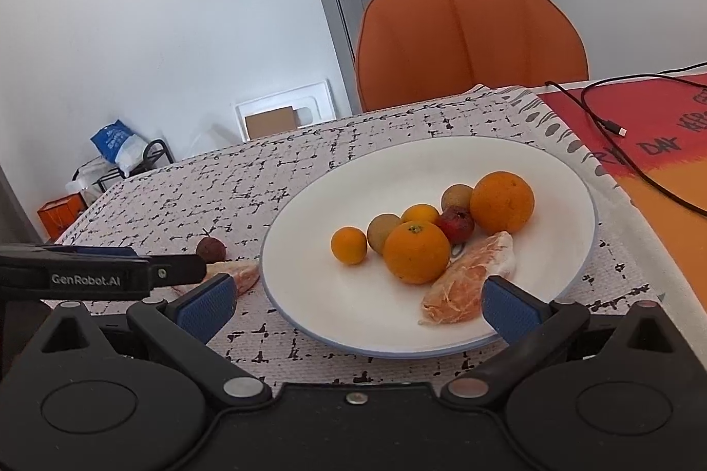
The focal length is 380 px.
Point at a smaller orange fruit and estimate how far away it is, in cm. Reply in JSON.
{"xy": [347, 243], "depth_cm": 24.6}
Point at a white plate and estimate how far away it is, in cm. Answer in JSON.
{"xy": [356, 308], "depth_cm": 21.8}
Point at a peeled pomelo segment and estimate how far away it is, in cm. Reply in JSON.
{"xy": [453, 299], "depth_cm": 18.5}
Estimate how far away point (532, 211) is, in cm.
22.5
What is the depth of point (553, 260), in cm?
18.6
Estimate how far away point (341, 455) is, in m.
0.042
